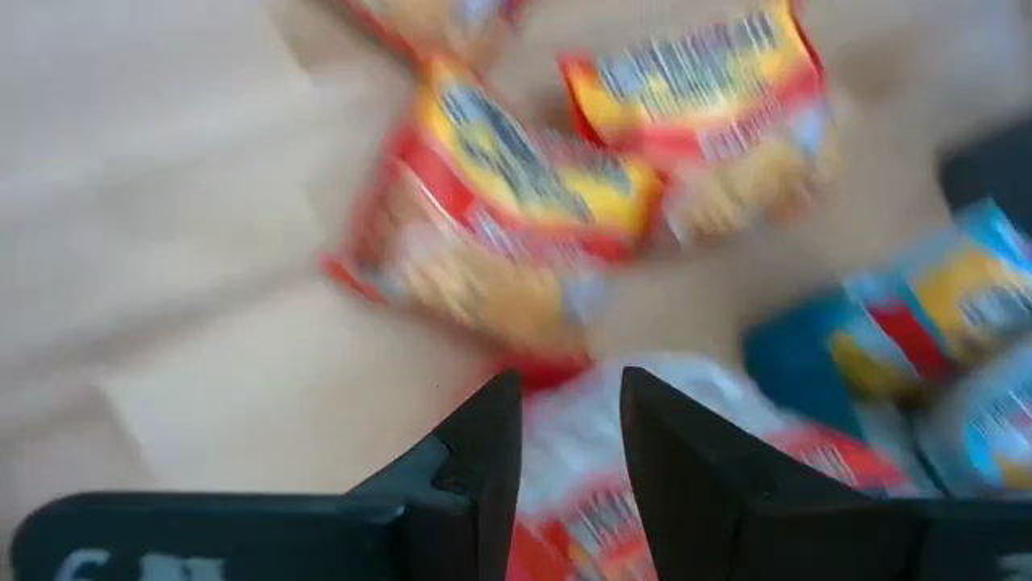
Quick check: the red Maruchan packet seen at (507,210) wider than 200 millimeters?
no
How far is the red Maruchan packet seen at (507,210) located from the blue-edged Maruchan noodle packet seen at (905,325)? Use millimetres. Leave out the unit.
185
